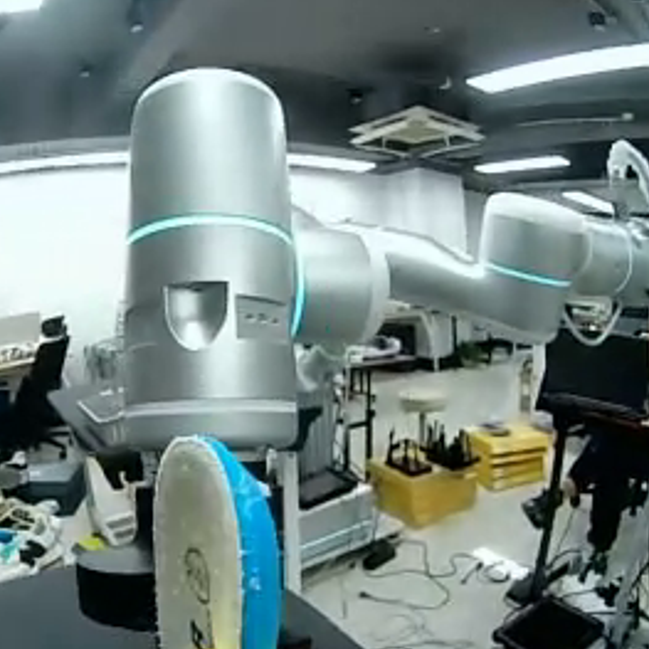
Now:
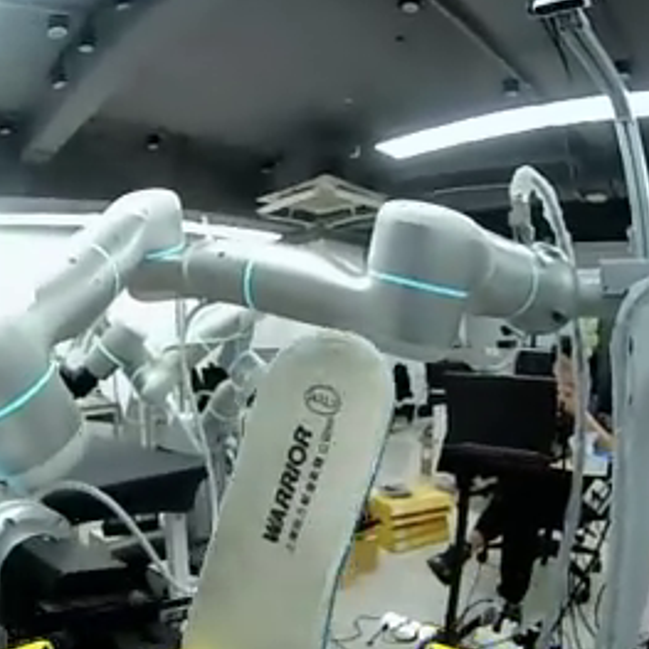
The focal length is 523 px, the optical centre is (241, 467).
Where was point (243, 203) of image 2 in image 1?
[334, 132]
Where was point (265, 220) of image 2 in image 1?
[358, 150]
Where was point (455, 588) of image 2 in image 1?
[547, 533]
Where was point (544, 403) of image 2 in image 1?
[638, 357]
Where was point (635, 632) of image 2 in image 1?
out of view
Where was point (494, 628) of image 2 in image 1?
[580, 578]
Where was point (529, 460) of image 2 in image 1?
[622, 415]
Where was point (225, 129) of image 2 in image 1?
[312, 62]
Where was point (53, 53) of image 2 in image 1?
out of view
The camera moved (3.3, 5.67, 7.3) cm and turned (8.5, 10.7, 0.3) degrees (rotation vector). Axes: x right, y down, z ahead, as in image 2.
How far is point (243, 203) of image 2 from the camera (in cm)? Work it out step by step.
In image 1: (334, 132)
Lens distortion: too large to triangulate
Depth ≈ 503.1 cm
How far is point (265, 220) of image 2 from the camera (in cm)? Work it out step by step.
In image 1: (358, 150)
Lens distortion: too large to triangulate
Depth ≈ 526.8 cm
